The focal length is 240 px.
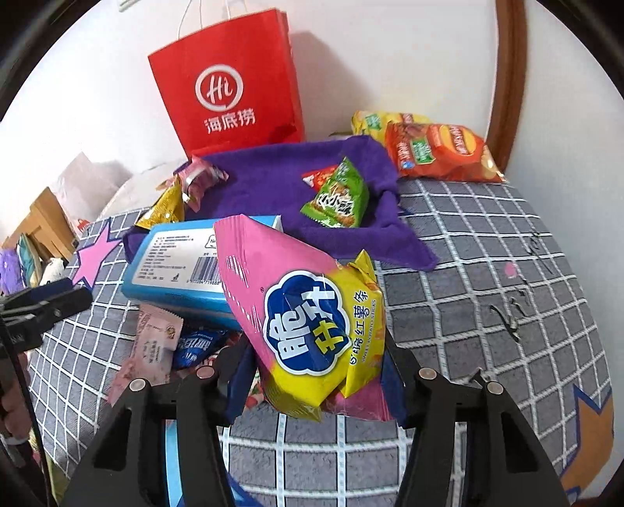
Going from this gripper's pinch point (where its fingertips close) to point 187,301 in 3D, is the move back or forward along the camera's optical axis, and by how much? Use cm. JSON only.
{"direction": "forward", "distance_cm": 3.7}

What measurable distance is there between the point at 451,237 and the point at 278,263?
22.4 centimetres

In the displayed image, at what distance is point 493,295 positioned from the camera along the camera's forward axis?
7.42 inches

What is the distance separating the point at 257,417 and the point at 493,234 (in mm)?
318

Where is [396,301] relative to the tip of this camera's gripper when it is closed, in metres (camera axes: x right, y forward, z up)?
(0.069, 0.074, 0.005)

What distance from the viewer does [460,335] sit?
0.567ft

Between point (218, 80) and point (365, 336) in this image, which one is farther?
point (218, 80)

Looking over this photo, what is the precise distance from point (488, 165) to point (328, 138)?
0.31 meters

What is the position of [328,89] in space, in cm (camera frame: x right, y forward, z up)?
(2.3, 39.1, 35.7)

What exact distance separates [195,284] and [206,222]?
7.0cm

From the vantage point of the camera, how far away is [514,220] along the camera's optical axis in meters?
0.25

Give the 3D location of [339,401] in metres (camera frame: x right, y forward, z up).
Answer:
(0.009, 0.087, -0.055)

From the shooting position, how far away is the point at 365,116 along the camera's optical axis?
1.207 feet

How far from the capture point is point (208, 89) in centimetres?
27.9

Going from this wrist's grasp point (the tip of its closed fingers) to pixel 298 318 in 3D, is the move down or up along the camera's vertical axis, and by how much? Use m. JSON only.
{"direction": "up", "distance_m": 0.018}

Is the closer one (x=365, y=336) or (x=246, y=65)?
(x=365, y=336)

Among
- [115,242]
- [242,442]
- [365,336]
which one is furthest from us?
[115,242]

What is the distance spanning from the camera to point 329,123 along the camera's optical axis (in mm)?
451

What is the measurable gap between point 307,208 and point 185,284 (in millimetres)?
162

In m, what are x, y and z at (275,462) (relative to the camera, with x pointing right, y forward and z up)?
(-0.030, 0.127, -0.140)

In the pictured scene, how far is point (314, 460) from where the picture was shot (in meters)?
0.13

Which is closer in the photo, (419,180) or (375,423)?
(375,423)

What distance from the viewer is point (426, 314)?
0.19 meters

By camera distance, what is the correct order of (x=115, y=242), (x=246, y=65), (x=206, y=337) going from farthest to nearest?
(x=115, y=242), (x=246, y=65), (x=206, y=337)

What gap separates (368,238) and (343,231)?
0.02m

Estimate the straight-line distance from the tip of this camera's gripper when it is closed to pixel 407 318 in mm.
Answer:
98

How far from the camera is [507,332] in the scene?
163 millimetres
